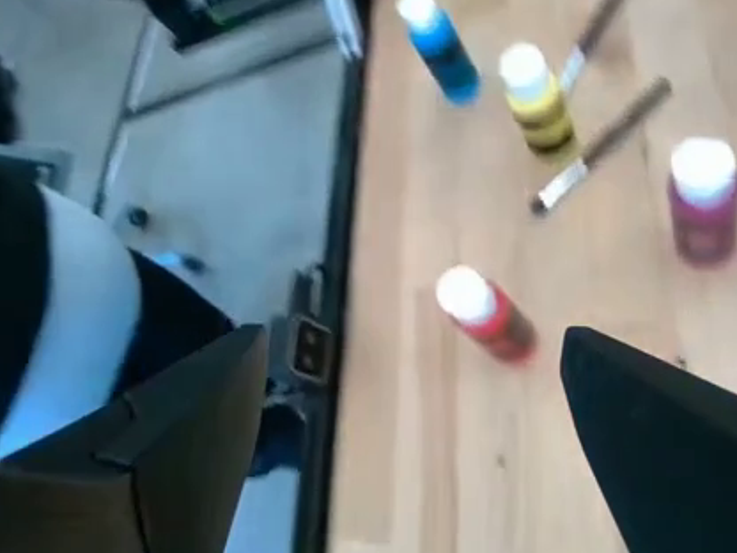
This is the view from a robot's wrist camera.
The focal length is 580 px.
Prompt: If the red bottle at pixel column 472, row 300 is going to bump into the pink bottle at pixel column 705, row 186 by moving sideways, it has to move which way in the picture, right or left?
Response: right

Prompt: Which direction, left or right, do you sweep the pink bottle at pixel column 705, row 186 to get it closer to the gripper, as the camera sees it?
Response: left

